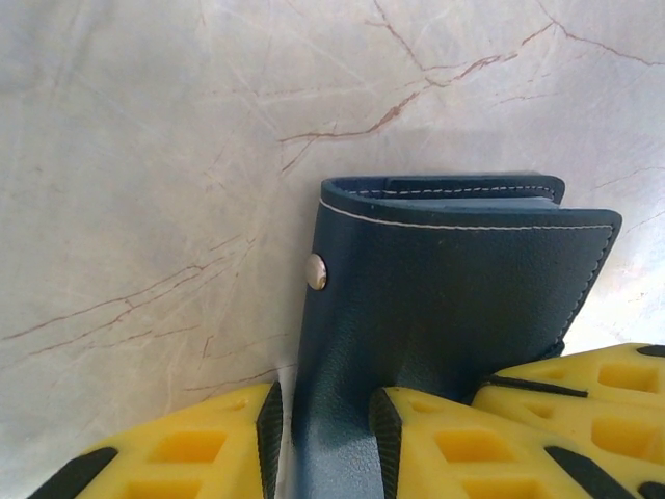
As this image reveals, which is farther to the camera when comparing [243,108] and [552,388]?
[552,388]

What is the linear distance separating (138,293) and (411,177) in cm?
5.7

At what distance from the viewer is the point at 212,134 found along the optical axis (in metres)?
0.07

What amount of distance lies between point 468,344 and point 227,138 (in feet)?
0.22

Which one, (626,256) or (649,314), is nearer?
(626,256)

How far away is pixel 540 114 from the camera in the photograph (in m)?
0.10

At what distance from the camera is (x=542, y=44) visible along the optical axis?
0.298ft

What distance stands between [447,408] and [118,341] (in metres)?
0.06

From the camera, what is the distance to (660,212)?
150 millimetres

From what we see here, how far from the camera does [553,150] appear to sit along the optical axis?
107mm

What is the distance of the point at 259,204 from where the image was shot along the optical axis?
0.07 m

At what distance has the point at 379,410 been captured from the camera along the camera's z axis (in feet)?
0.28

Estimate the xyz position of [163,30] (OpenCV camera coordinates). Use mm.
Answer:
(-23, -31, 57)

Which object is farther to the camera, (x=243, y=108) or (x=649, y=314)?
(x=649, y=314)

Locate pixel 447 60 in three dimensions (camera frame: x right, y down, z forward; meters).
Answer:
(0.024, -0.038, 0.081)

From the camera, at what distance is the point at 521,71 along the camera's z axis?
9.1cm

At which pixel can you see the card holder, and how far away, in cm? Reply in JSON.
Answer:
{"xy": [457, 301], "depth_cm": 8.4}

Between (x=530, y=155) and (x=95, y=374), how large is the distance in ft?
0.36

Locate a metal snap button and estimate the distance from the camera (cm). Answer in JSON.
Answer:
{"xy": [317, 272], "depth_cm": 7.8}
